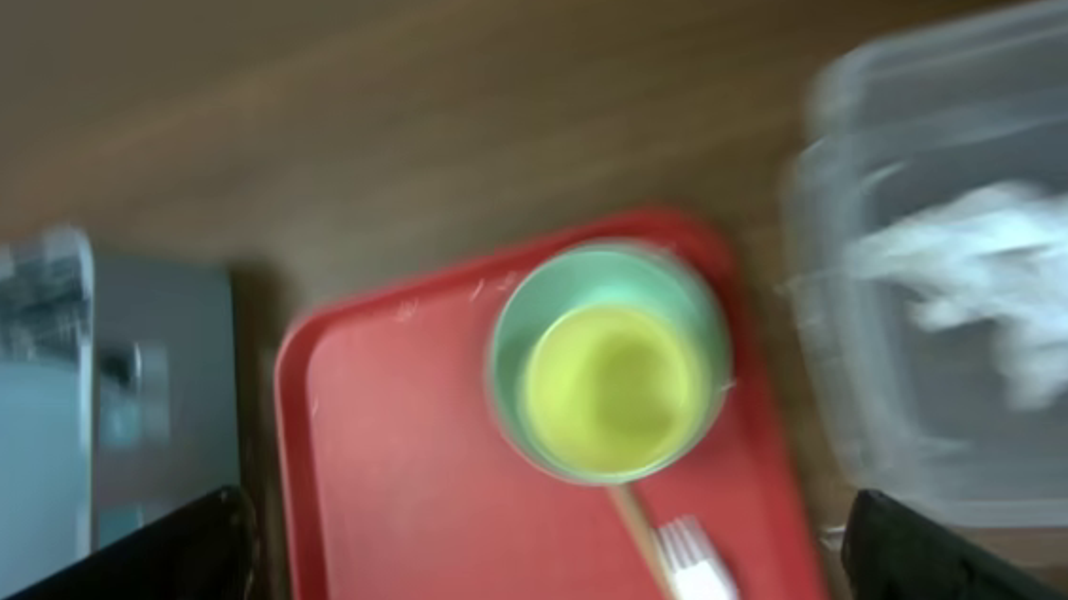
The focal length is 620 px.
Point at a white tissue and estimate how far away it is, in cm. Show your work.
Position in the image: (1040, 264)
Endpoints: (1004, 183), (1033, 408)
Apparent size = √((1033 − 1004)² + (408 − 183)²) = 227 px
Actual size ≈ 10.7 cm
Distance from the camera = focal length × actual size ÷ apparent size = 620 × 10.7 ÷ 227 = 29.2 cm
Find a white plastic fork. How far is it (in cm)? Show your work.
Position in the image: (699, 580)
Endpoints: (674, 594), (723, 569)
Apparent size = √((723 − 674)² + (594 − 569)²) = 55 px
Actual size ≈ 2.9 cm
Distance from the camera = focal length × actual size ÷ apparent size = 620 × 2.9 ÷ 55 = 32.7 cm
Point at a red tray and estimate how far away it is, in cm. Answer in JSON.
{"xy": [447, 542], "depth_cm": 36.6}
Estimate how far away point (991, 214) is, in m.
0.274
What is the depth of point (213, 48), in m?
0.498
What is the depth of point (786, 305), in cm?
33.3
